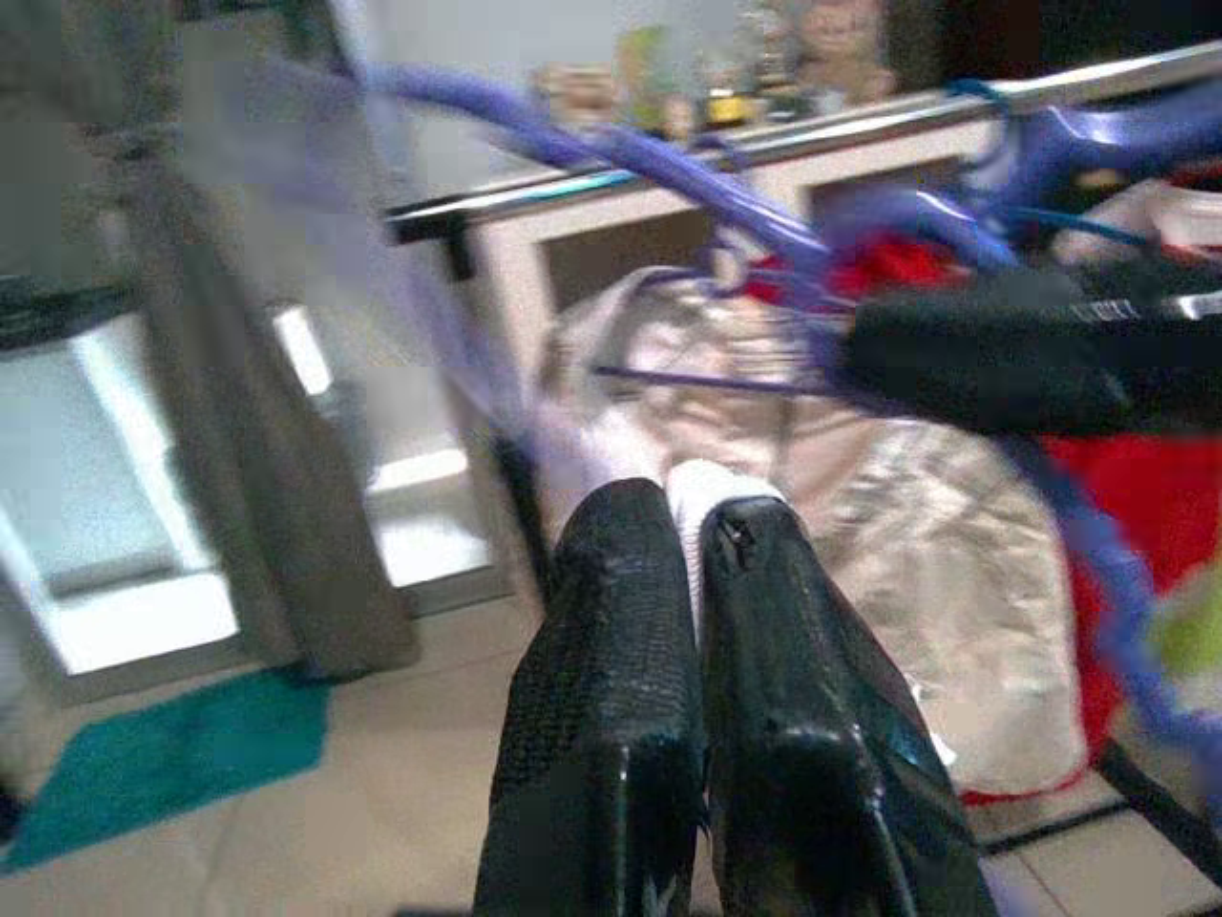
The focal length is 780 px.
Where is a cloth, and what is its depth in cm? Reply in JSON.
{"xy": [940, 545], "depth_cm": 52.9}
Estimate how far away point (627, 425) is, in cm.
62.5
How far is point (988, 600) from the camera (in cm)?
55.4
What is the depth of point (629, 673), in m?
0.061
